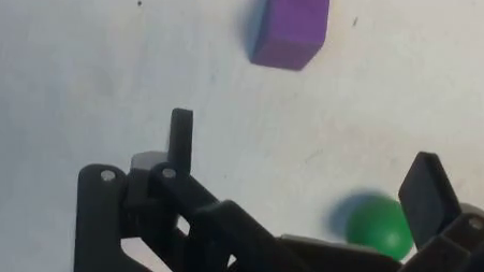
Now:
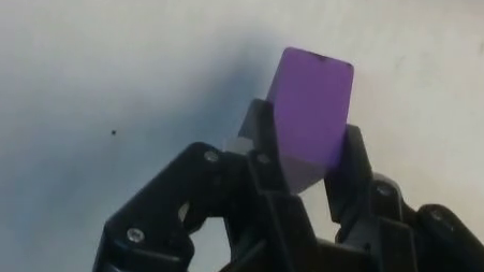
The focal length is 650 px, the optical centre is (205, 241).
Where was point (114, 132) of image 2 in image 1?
[140, 3]
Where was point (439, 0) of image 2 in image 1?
out of view
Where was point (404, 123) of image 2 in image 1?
out of view
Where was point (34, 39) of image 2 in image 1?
out of view
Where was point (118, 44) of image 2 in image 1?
out of view
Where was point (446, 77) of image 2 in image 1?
out of view
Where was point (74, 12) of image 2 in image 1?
out of view
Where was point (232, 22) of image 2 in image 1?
out of view
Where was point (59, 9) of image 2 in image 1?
out of view
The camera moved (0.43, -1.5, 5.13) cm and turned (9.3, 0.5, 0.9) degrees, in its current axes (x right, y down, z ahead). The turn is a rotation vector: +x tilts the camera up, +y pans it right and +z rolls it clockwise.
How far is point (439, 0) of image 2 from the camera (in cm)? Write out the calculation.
In image 1: out of view, so can't triangulate
Depth ≈ 28.0 cm
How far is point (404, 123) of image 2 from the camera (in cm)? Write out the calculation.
In image 1: out of view, so can't triangulate
Depth ≈ 30.9 cm
